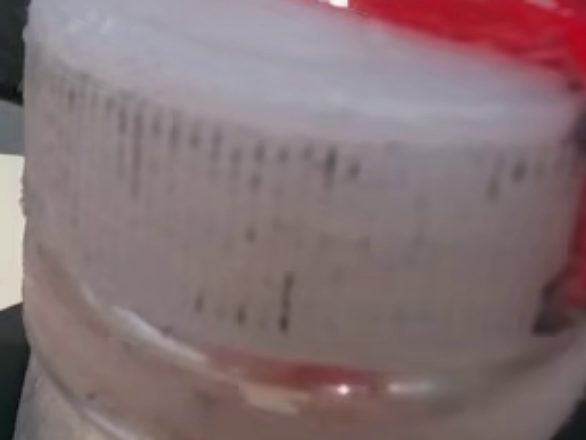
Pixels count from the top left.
A straight line from the surface at (x=471, y=284) to the surface at (x=206, y=223) would be 0.8 in long.
In the real scene, the surface at (x=531, y=251) and the surface at (x=424, y=305) are separated by 0.4 in, point to point.
Along the camera's viewing axis, the surface at (x=531, y=251) is 2.6 in out.
The depth of the surface at (x=206, y=223) is 2.4 in.
As far as I can tell, the surface at (x=305, y=284) is 2.4 in from the camera.
Seen from the camera, the surface at (x=471, y=284) lies at a depth of 2.5 in.
The estimated distance from the surface at (x=305, y=284) to the surface at (x=161, y=165) is 0.6 in.
The depth of the surface at (x=161, y=165) is 2.4 in.
